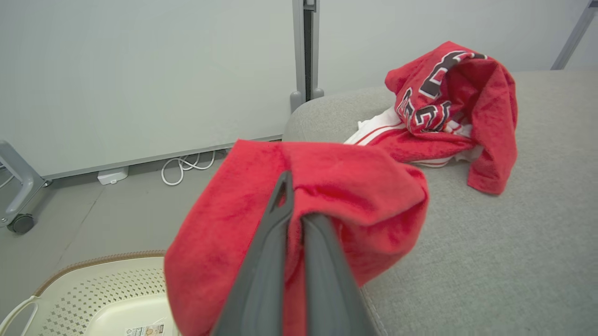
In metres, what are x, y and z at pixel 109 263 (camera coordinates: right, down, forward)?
(-0.373, 0.194, 0.440)

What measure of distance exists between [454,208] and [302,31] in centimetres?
63.6

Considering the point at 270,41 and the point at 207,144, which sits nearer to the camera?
the point at 270,41

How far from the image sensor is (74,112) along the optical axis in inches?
26.04

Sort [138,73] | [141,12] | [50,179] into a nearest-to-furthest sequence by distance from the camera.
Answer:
[141,12] → [138,73] → [50,179]

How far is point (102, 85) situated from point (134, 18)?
8.62 inches

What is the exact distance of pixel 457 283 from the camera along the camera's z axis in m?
0.19

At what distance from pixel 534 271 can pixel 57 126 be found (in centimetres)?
108.7

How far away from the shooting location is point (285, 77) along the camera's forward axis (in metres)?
0.74

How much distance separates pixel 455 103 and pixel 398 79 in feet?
0.27

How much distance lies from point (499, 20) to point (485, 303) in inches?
39.88

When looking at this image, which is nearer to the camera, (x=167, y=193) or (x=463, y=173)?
(x=463, y=173)

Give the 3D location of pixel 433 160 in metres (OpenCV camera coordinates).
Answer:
(0.163, -0.008, 0.268)

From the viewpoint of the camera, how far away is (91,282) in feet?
1.49

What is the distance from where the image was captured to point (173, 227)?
0.67 m

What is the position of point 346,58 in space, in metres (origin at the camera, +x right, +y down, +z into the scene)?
(0.163, -0.354, 0.742)

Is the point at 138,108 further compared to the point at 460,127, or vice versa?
the point at 138,108

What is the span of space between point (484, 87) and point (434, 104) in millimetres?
52

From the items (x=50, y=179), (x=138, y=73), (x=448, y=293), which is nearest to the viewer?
(x=448, y=293)

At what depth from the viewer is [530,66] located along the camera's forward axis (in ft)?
2.96

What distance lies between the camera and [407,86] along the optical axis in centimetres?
29.8

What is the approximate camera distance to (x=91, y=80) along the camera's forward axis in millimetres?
620

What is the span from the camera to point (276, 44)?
0.67 m
